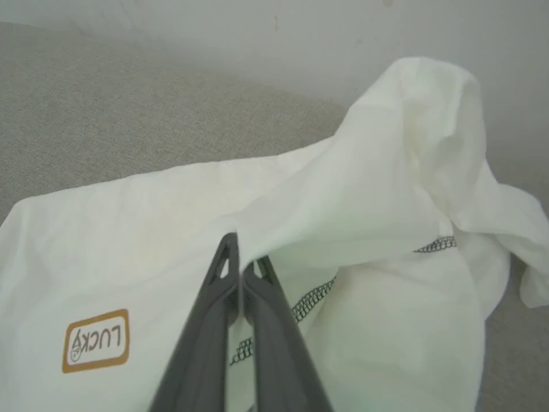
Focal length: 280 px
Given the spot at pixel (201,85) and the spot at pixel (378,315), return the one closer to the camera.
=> It's the spot at pixel (378,315).
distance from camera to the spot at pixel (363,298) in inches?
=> About 6.2 inches.
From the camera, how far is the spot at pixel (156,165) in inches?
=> It's roughly 9.3 inches from the lens.
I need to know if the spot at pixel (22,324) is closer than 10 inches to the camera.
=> yes
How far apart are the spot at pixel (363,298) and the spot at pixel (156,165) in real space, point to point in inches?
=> It's about 7.5 inches.
